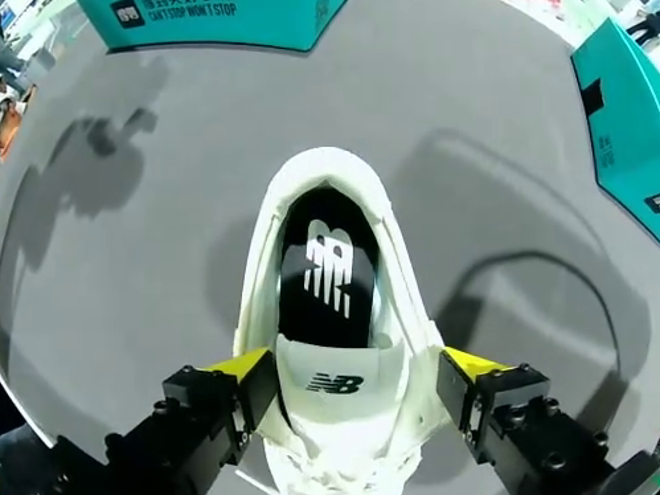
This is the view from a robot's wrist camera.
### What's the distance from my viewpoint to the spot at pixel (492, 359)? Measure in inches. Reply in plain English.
The camera's distance to the spot at pixel (492, 359) comes out to 8.2 in.

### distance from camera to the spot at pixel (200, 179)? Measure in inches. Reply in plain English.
The scene depth at the spot at pixel (200, 179) is 9.1 in.

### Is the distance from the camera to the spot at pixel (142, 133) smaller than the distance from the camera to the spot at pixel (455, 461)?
no

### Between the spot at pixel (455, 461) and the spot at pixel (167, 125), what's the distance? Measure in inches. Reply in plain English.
Measured point to point, the spot at pixel (455, 461) and the spot at pixel (167, 125) are 17.6 in apart.

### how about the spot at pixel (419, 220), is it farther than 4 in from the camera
yes

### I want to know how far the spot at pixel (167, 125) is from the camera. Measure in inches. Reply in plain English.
The depth of the spot at pixel (167, 125) is 9.4 in.

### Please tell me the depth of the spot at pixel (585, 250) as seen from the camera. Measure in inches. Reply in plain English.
Seen from the camera, the spot at pixel (585, 250) lies at a depth of 8.8 in.

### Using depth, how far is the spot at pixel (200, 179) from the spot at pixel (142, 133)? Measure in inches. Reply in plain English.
The segment joining the spot at pixel (200, 179) and the spot at pixel (142, 133) has a length of 4.3 in.

